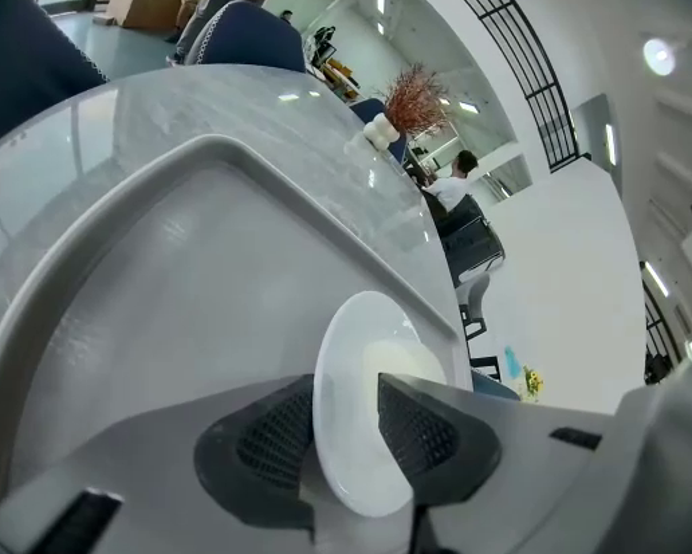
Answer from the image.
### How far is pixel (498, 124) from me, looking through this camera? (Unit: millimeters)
about 2492 mm

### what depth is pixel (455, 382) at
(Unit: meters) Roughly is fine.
about 0.25 m

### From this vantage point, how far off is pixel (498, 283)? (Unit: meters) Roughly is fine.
about 2.57 m

